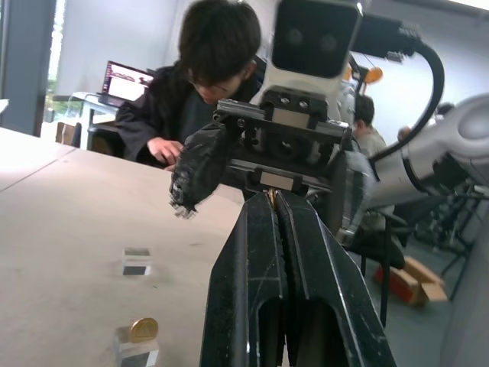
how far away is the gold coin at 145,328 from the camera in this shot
That's 236 millimeters.

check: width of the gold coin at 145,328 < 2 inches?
Yes.

